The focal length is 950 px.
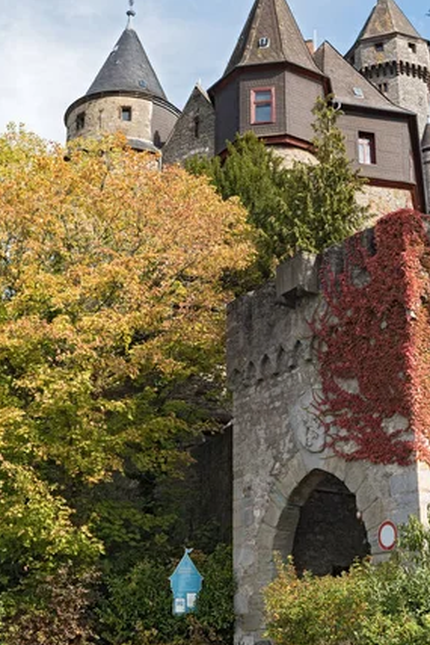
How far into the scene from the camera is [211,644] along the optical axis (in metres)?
15.7

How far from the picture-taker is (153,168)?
2262cm

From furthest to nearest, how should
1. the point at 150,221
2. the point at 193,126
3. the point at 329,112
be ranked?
the point at 193,126 > the point at 329,112 > the point at 150,221

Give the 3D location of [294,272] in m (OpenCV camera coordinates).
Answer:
(1.25, -0.78, 14.76)

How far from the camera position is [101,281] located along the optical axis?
1695 centimetres

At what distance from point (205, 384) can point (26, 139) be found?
32.1ft

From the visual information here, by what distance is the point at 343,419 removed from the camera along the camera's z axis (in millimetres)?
13711

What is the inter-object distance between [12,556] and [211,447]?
205 inches

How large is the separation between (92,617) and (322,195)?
470 inches

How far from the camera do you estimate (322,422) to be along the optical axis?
46.5 feet

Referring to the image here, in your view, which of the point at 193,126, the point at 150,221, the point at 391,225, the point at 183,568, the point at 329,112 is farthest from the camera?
the point at 193,126

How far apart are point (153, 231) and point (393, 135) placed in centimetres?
2245

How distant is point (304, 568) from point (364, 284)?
19.0 feet

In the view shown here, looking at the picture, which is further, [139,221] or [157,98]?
[157,98]

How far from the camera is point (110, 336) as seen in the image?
16.8 metres

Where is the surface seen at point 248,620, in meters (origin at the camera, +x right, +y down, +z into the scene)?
(0.53, 4.71, 15.08)

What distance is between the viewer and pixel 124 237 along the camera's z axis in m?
19.2

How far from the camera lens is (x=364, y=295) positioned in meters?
13.8

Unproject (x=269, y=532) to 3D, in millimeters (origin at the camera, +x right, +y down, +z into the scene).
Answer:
(859, 3315, 15024)

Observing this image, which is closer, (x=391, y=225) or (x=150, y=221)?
(x=391, y=225)

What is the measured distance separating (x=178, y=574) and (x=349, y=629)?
686cm

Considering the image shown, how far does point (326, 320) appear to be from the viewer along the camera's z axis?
14.4m

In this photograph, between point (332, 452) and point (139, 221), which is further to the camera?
point (139, 221)
